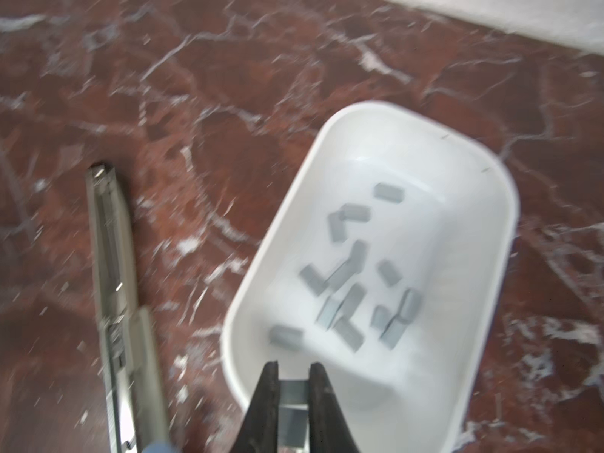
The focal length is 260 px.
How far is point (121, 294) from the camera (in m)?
0.219
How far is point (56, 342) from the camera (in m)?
0.233
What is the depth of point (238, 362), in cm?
17.5
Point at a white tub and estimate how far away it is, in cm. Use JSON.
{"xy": [369, 108], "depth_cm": 21.7}
